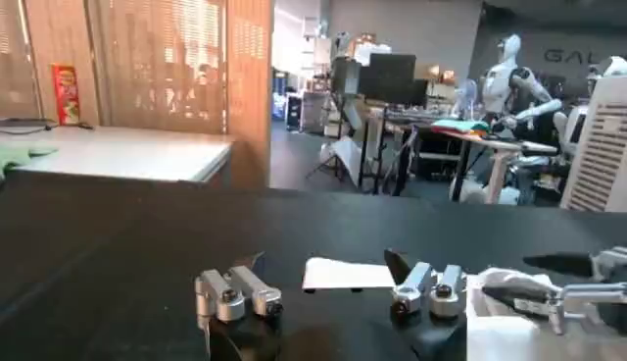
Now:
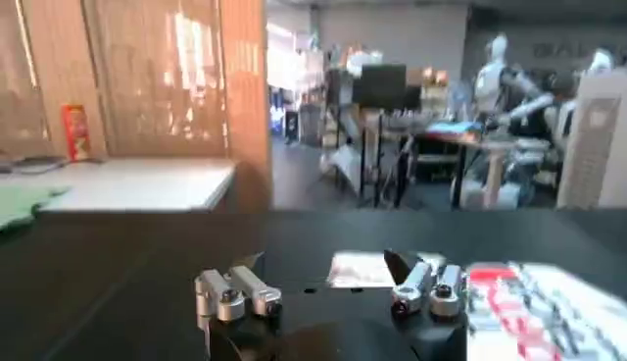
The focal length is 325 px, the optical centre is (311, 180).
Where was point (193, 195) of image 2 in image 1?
[184, 168]
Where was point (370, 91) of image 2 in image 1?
[377, 82]
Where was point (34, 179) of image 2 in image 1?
[18, 140]
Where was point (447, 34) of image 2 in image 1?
[458, 32]
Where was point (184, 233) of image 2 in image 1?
[170, 206]
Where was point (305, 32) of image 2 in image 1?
[314, 19]
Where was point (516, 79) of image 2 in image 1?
[527, 81]
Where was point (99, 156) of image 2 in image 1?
[90, 122]
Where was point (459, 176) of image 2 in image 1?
[460, 175]
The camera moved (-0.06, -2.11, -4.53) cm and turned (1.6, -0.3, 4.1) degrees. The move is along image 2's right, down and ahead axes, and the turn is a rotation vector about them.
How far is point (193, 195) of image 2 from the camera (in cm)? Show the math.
In image 1: (184, 168)
Lens distortion: small
With the camera's turn undone = (184, 168) rotated by (-1.6, 0.3, -4.1) degrees = (186, 186)
Parallax in y = 186 − 195 = -9 px, too small to triangulate
Estimated depth ≈ 80.9 cm
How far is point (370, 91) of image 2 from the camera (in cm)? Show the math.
In image 1: (377, 82)
Lens distortion: small
With the camera's turn undone = (377, 82) rotated by (-1.6, 0.3, -4.1) degrees = (371, 87)
Parallax in y = 87 − 91 = -4 px, too small to triangulate
Estimated depth ≈ 239.3 cm
